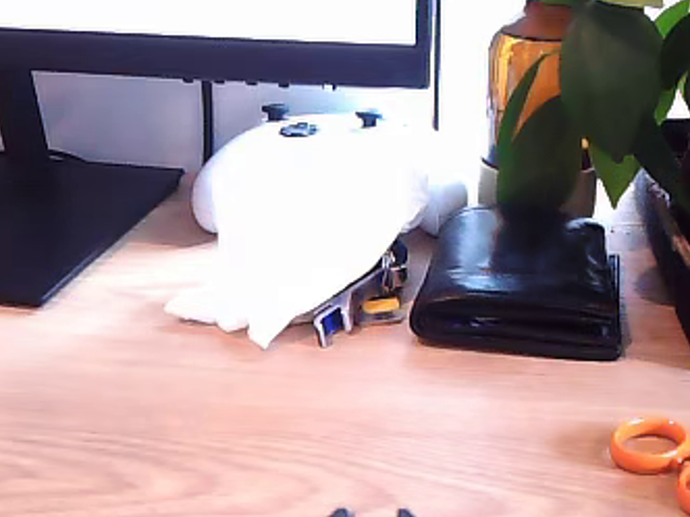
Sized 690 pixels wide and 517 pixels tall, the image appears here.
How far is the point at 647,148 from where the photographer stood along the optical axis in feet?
1.340

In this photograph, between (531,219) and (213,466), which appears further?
(531,219)

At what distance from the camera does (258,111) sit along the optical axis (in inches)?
24.39

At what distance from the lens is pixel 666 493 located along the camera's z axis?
0.333 meters

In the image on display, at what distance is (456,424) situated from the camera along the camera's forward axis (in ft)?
1.229

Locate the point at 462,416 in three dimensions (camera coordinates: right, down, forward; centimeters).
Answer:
(4.8, 6.4, 37.9)

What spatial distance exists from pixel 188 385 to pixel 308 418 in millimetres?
59

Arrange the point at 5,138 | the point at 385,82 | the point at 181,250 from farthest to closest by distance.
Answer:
the point at 5,138, the point at 181,250, the point at 385,82

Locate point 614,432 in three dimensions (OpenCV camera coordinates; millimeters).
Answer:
(102, 66, 354)

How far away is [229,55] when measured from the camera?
42.6 centimetres

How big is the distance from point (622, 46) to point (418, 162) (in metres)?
0.127

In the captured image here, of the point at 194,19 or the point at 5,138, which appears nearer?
the point at 194,19

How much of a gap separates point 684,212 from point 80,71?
28.8 centimetres

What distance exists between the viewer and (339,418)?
38.0 cm

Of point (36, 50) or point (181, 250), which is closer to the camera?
point (36, 50)

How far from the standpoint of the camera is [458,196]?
521 millimetres

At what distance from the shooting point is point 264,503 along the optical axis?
0.335 metres

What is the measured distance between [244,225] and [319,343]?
0.259 ft

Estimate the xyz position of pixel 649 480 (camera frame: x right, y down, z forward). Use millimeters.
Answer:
(111, 82, 340)

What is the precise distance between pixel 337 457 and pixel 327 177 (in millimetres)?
160

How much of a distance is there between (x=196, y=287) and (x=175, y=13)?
0.449ft

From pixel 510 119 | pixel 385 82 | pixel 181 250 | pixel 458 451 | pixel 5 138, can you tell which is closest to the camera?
pixel 458 451

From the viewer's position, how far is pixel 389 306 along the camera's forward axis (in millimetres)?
453
